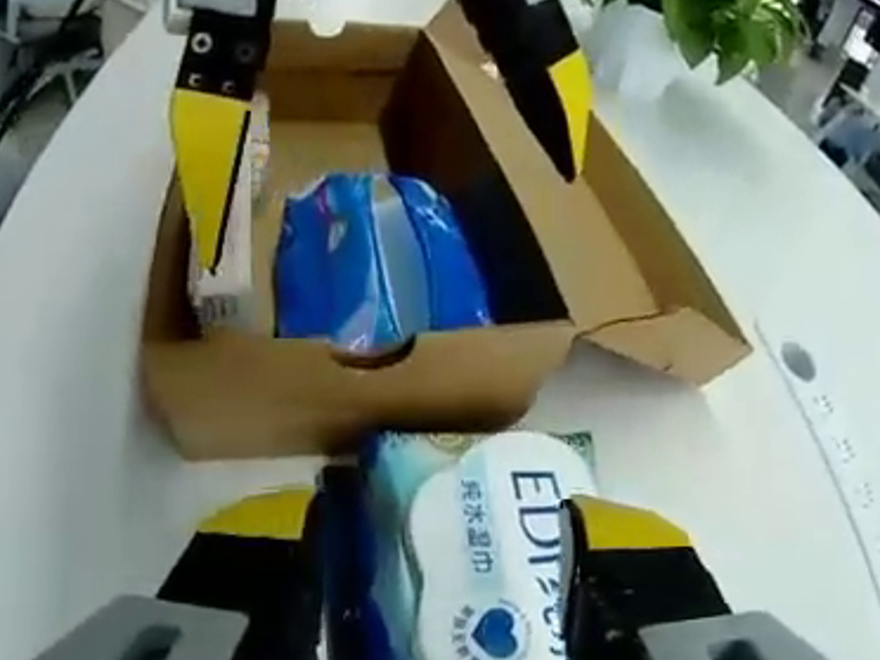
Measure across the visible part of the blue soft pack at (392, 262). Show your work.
Physical size ≈ 10.4 cm
Endpoints: (275, 262), (474, 262)
Size in the image = 474 - 275 = 199 px
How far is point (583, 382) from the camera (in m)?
0.274
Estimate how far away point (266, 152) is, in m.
0.309
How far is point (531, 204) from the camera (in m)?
0.236
